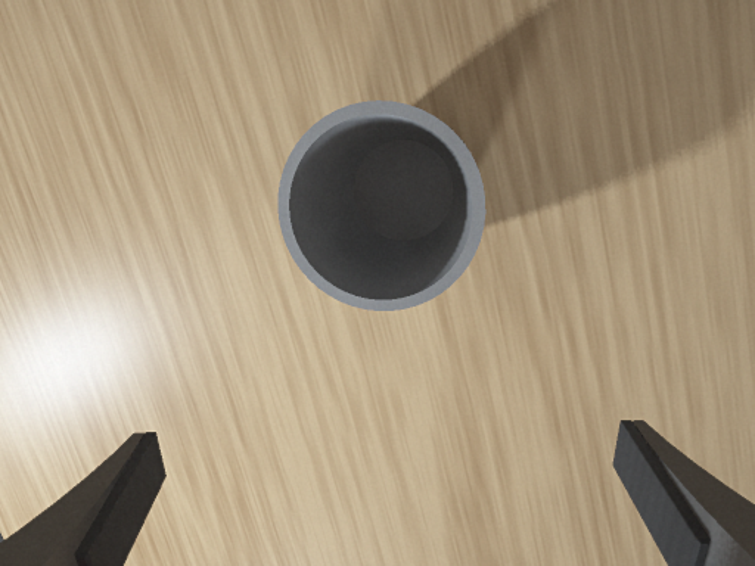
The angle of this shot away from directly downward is 18 deg.
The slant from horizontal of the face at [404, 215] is 0 deg.
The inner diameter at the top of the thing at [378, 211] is 61 millimeters.
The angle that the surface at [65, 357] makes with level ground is 0 deg.
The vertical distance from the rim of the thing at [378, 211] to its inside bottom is 62 millimeters.
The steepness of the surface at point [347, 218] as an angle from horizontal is 76 deg.
